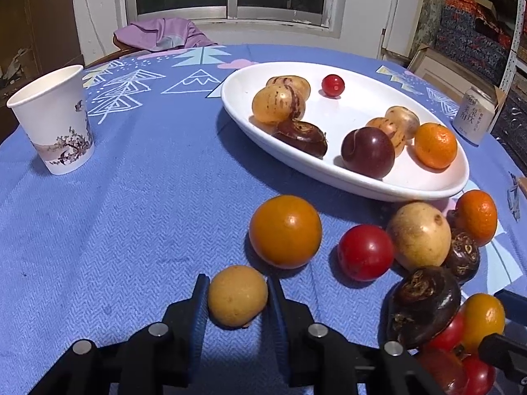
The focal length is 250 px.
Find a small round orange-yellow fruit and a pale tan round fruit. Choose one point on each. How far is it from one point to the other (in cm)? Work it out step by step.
Small round orange-yellow fruit: at (285, 230), depth ≈ 11.8 cm
Pale tan round fruit: at (240, 290), depth ≈ 10.6 cm
Gap in the image plane ≈ 3.3 cm
Depth gap = 11.8 - 10.6 = 1.2 cm
Distance = sqrt(gap in the image plane^2 + depth gap^2) = sqrt(3.3^2 + 1.2^2) = 3.5 cm
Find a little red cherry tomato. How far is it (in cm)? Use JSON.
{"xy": [365, 251], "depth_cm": 11.6}
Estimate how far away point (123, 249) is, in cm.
14.0
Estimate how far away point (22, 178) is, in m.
0.178
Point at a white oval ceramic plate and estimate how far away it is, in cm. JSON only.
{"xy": [365, 99], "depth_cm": 27.3}
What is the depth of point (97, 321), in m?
0.110
